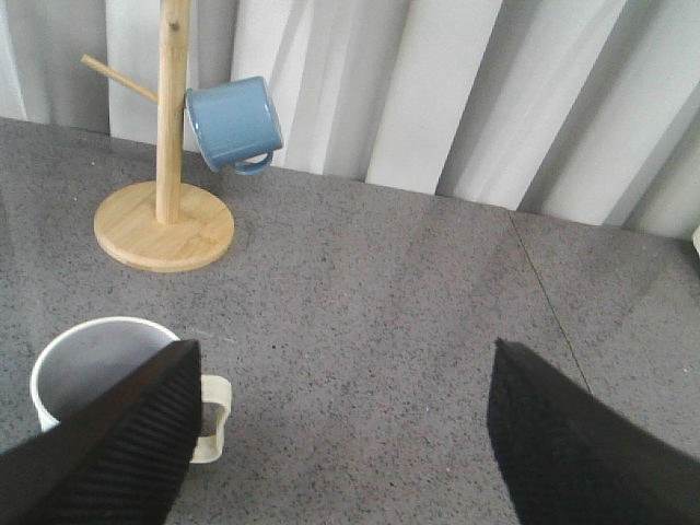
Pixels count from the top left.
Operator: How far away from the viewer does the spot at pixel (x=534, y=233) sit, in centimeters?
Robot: 71.4 cm.
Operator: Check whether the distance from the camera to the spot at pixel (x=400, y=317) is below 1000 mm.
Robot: Yes.
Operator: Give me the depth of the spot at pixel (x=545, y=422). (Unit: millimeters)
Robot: 87 mm.
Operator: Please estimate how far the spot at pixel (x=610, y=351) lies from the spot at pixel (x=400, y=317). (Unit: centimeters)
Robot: 23.5 cm.
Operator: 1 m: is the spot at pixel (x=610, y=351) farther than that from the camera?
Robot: No.
